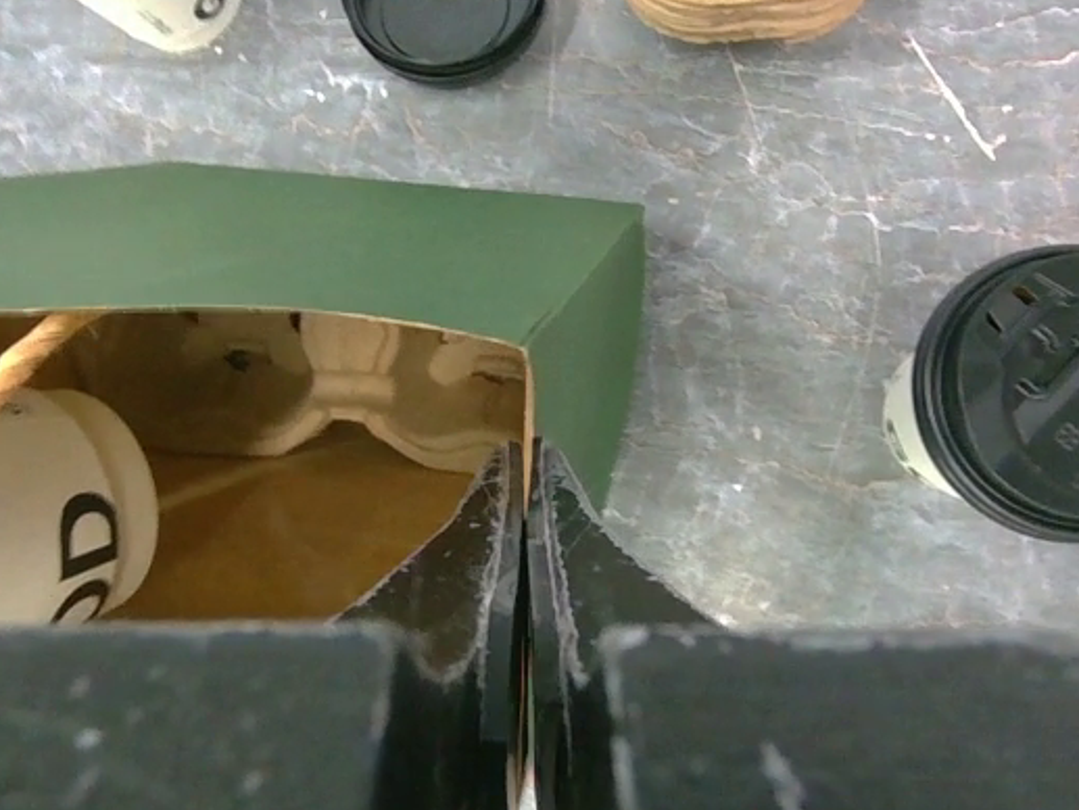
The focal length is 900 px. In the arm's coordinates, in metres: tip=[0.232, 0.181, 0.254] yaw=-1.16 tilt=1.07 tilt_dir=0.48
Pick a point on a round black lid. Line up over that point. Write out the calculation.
Round black lid: at (1077, 397)
Where the gripper would land: (609, 501)
Gap right in the picture ≈ 0.143 m
Gap up in the picture ≈ 0.026 m
Picture right, in the arm's axes = (cos(yaw), sin(yaw)) = (cos(-1.16), sin(-1.16)) = (0.399, -0.917)
Picture up, in the arm's axes = (-sin(yaw), cos(yaw)) = (0.917, 0.399)
Move = gap right * picture right + gap up * picture up = 0.143 * (0.399, -0.917) + 0.026 * (0.917, 0.399) = (0.081, -0.121) m
New position = tip + move = (0.232, 0.181) + (0.081, -0.121) = (0.313, 0.060) m
Length of the move = sqrt(0.081^2 + (-0.121)^2) = 0.146 m
Lined up before moving (within 0.02 m)? 0.146 >= 0.02, so no
